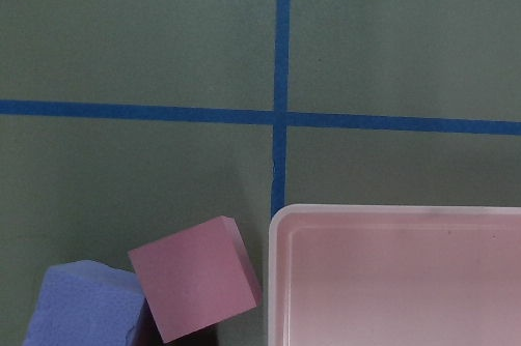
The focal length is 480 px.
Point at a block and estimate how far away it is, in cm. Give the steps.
Pixel: (197, 277)
Edges: (179, 232), (214, 322)
Size in pixels = √((214 − 179)² + (322 − 232)²) = 97 px
Physical size ≈ 5.9 cm
Distance from the camera = focal length × physical size / size in pixels = 480 × 5.9 / 97 = 29.2 cm
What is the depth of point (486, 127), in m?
0.36
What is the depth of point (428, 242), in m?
0.36
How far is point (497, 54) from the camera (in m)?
0.36
